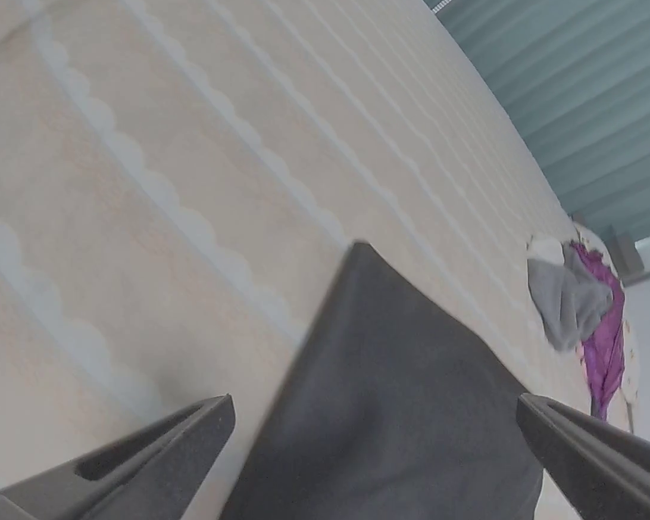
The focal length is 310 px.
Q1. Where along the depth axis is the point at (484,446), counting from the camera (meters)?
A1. The estimated depth of the point at (484,446) from the camera is 0.209 metres.

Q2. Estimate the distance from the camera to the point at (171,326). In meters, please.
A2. The camera's distance to the point at (171,326) comes out to 0.136 metres.

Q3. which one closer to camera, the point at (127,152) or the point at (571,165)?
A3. When the point at (127,152) and the point at (571,165) are compared by distance to the camera, the closer is the point at (127,152).

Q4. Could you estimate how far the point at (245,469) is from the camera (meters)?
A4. Measured from the camera, the point at (245,469) is 0.123 metres away.

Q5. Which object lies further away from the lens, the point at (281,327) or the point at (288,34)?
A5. Between the point at (281,327) and the point at (288,34), the more distant from the lens is the point at (288,34).

